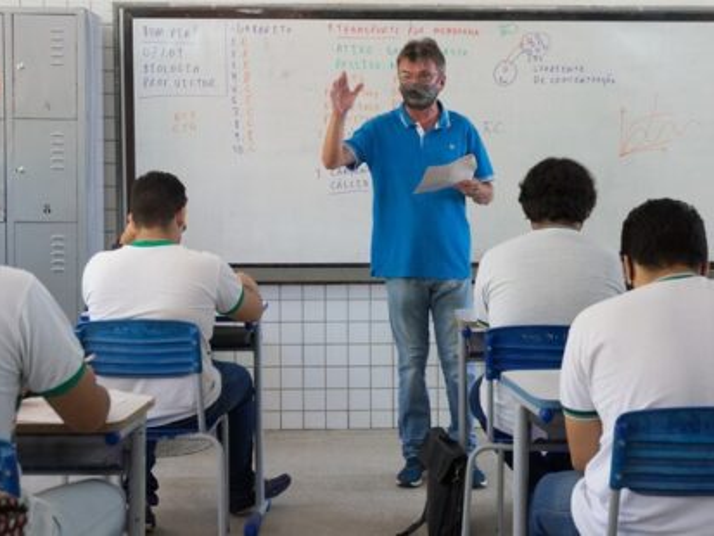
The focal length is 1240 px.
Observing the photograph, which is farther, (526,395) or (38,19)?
(38,19)

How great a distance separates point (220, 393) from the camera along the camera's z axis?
405cm

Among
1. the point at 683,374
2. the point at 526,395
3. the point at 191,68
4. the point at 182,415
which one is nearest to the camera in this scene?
the point at 683,374

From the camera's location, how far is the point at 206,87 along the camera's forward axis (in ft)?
19.0

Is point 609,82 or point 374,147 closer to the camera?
point 374,147

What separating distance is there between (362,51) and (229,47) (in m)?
0.61

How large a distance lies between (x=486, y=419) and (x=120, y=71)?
2812 millimetres

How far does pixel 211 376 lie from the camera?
3958 millimetres

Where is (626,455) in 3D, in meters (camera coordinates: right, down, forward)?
(0.52, 0.36, 2.39)

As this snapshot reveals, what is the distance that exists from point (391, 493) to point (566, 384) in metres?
2.36

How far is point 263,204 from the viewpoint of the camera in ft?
19.2

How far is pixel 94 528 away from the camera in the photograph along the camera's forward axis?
257 cm

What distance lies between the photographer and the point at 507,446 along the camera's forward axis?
3.51 meters

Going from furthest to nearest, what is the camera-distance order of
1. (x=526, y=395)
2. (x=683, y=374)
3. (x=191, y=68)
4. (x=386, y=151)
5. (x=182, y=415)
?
1. (x=191, y=68)
2. (x=386, y=151)
3. (x=182, y=415)
4. (x=526, y=395)
5. (x=683, y=374)

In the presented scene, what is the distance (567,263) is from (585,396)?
3.81ft

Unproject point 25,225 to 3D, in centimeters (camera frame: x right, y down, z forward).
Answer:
(-148, -19, 562)

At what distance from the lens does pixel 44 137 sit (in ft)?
18.2

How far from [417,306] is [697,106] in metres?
1.90

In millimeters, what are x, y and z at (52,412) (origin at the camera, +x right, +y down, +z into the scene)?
(-640, 304, 2651)

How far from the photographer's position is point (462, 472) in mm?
3733

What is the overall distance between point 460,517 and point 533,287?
0.74m

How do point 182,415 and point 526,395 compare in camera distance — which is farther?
point 182,415

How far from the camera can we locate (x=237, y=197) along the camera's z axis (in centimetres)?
586
